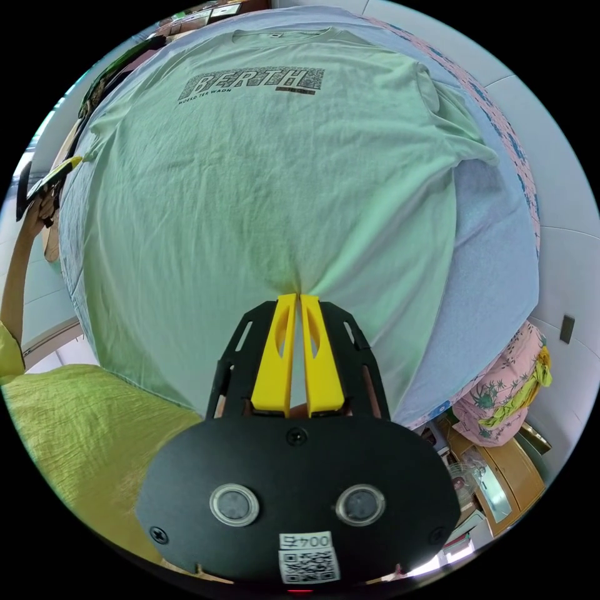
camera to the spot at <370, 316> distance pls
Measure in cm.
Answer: 19cm
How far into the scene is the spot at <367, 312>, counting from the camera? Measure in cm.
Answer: 19cm
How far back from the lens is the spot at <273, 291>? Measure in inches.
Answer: 7in
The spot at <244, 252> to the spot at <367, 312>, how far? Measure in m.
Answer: 0.15m
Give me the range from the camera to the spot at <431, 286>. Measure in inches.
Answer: 7in
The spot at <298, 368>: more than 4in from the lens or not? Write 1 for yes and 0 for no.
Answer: 1
